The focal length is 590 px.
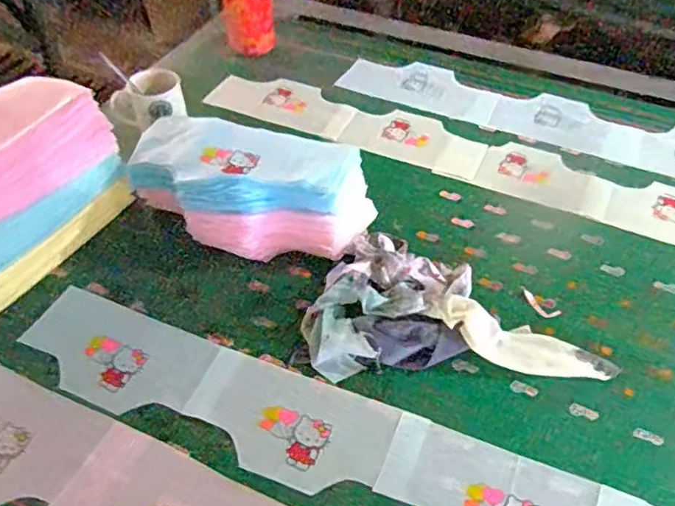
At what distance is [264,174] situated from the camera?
0.827m

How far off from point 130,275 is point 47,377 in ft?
0.589

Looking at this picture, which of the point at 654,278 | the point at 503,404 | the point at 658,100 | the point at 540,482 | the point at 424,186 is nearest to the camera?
the point at 540,482

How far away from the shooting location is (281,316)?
2.631ft

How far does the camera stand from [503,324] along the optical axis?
0.767 metres

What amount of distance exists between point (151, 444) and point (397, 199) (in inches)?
19.98

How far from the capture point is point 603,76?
1.576 meters

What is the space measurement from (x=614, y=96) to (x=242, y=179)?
1183 mm

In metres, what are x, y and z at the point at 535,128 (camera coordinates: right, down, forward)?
(0.357, -0.223, 1.061)

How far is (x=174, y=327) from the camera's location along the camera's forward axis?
2.571 ft

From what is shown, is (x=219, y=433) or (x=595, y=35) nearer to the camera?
(x=219, y=433)

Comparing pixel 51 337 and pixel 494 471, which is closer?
pixel 494 471

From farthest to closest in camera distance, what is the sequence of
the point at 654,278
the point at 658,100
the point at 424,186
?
1. the point at 658,100
2. the point at 424,186
3. the point at 654,278

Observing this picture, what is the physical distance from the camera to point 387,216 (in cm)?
91.0

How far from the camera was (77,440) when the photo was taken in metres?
0.674

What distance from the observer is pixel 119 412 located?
2.284 feet

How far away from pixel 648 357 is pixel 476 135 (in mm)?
494

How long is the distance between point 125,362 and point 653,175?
87.2 cm

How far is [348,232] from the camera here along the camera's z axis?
33.68 inches

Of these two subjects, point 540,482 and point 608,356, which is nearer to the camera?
point 540,482

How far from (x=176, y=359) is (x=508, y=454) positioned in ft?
1.386

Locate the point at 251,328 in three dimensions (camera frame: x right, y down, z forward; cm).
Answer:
(-11.5, 10.3, 79.0)

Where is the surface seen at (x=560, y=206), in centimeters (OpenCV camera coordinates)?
(35.4, -7.3, 92.7)
